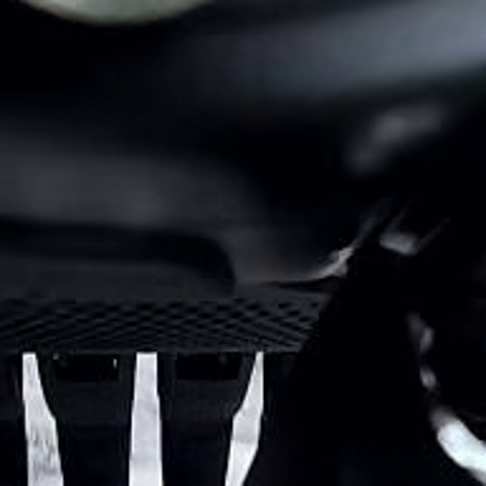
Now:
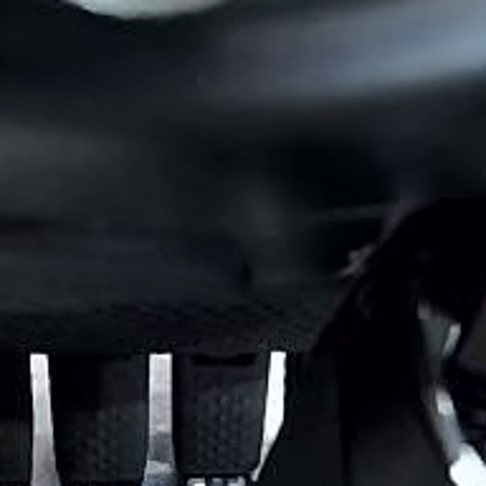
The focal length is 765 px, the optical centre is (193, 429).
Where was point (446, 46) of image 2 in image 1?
moved
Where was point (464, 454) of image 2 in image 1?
moved
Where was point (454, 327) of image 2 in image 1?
moved
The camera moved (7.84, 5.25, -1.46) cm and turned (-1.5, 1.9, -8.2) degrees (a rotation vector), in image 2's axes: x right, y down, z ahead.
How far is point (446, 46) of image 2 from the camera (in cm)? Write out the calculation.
In image 1: it moved, so can't triangulate
Depth by eye ≈ 5.7 cm
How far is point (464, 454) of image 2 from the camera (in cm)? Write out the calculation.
In image 1: it moved, so can't triangulate
Depth by eye ≈ 6.9 cm
